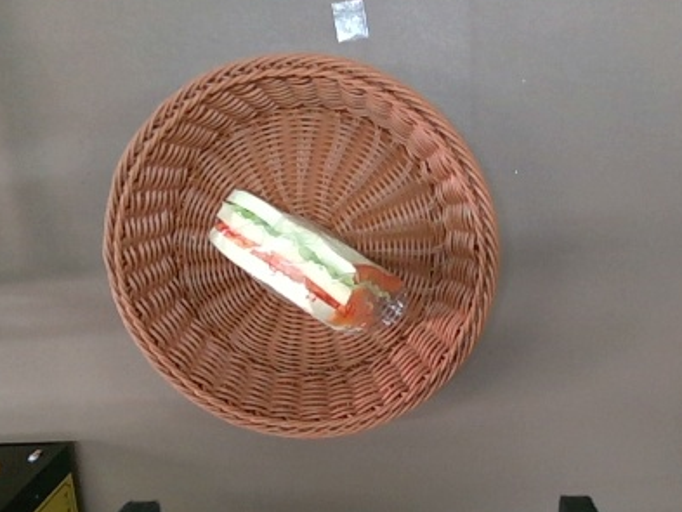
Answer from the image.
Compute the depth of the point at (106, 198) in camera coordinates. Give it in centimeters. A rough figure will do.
58 centimeters.
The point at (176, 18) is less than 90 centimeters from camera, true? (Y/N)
Y.
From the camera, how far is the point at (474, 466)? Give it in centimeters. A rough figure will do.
59 centimeters.
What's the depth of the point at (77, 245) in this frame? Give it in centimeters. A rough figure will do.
59 centimeters.
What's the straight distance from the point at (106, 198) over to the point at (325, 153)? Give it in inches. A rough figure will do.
7 inches.
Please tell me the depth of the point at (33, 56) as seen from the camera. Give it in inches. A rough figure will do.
22 inches.
